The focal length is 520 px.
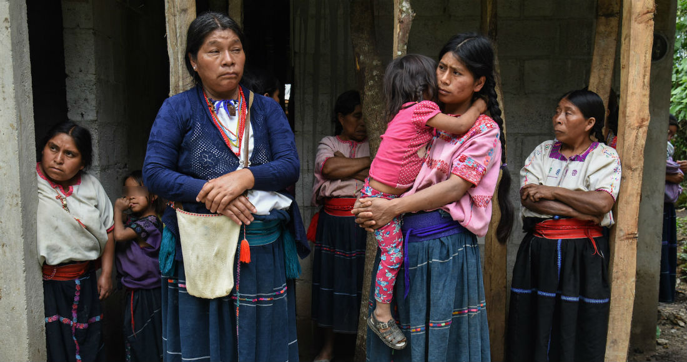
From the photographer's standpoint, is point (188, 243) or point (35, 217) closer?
point (188, 243)

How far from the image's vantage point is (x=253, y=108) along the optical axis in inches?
98.4

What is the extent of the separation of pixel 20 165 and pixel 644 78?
3.48 metres

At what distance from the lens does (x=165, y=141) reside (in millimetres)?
2266

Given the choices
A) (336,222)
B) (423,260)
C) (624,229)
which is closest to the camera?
(423,260)

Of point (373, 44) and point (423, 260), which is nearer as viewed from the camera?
point (423, 260)

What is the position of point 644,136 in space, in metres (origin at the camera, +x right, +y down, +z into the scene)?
(1.67, -0.25, 2.86)

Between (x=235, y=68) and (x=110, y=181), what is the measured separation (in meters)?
2.04

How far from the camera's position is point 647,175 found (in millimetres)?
4172

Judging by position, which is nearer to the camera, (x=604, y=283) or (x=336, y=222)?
(x=604, y=283)

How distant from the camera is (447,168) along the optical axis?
2.21 metres

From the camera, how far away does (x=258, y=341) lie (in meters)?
2.44

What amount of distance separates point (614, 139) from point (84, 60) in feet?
12.1

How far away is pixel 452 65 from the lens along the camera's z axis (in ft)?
7.36

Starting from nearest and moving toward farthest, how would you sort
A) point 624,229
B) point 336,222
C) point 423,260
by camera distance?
1. point 423,260
2. point 624,229
3. point 336,222

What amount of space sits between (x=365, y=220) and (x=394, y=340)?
0.54m

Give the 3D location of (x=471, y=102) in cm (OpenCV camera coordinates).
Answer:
(59, -36, 237)

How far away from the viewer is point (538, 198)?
3.15 metres

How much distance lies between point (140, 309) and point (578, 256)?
9.33 feet

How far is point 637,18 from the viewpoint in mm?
2793

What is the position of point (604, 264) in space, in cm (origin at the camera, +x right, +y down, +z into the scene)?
(160, 51, 317)

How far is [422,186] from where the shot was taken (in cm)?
223

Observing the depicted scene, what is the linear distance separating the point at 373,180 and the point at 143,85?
11.3ft
